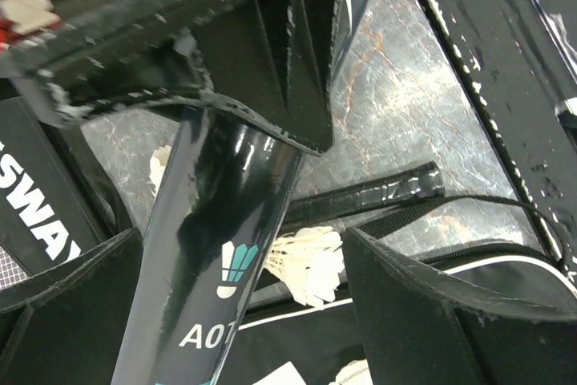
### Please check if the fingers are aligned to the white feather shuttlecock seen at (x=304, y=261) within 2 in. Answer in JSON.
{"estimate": false}

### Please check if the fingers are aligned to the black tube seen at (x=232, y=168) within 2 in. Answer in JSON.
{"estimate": true}

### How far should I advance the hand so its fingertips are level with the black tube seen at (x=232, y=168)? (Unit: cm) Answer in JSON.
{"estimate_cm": 1.5}

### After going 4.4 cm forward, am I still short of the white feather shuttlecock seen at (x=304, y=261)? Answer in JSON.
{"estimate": true}

